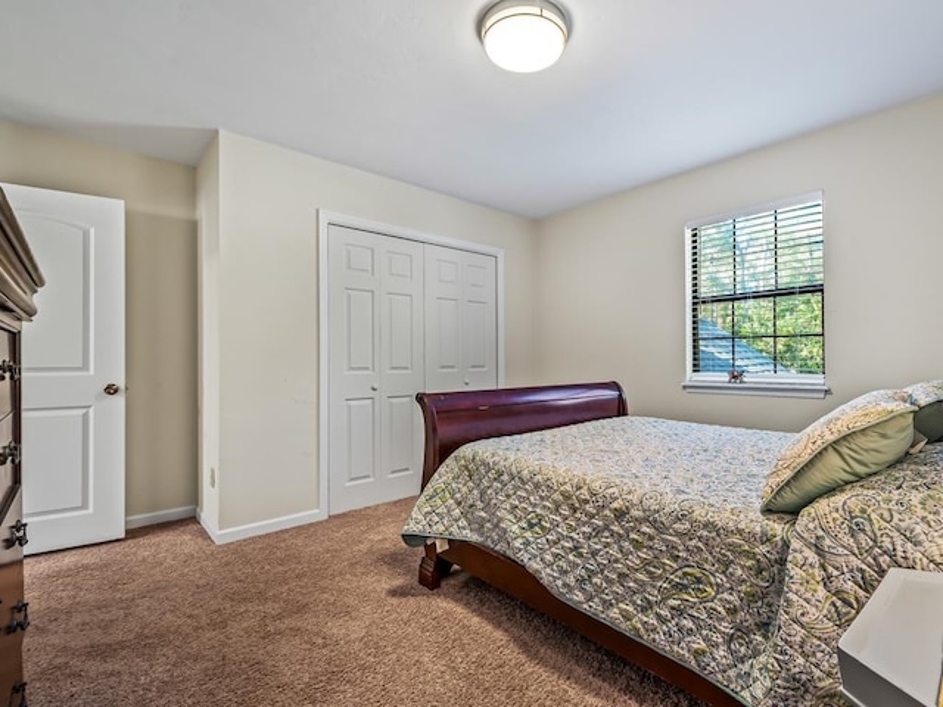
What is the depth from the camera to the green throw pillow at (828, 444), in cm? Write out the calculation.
Edge pixels: (764, 486), (916, 409)
Actual size across the line of sight: about 41.7 cm
Size in pixels = sqrt((916 - 764)^2 + (486 - 409)^2) = 170 px
Focal length: about 460 px
Depth = focal length * actual size / size in pixels = 460 * 41.7 / 170 = 112.8 cm
